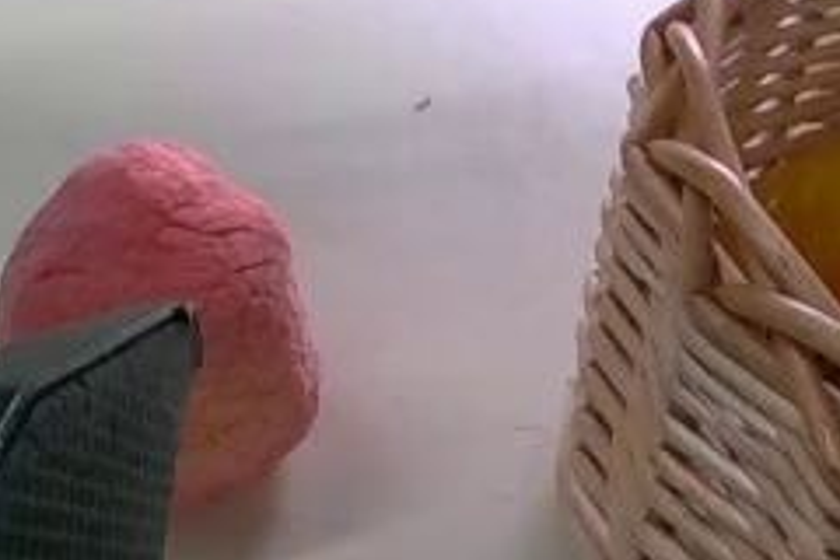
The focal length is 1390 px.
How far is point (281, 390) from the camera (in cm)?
25.0
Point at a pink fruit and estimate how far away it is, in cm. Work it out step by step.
Location: (145, 229)
Opposite edges: (46, 201), (306, 431)
Size in the image = sqrt((306 - 46)**2 + (431 - 201)**2) = 347 px
True size ~ 6.1 cm
Distance = focal length * true size / size in the image = 1390 * 6.1 / 347 = 24.4 cm
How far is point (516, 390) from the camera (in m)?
0.29
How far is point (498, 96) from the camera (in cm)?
38.2
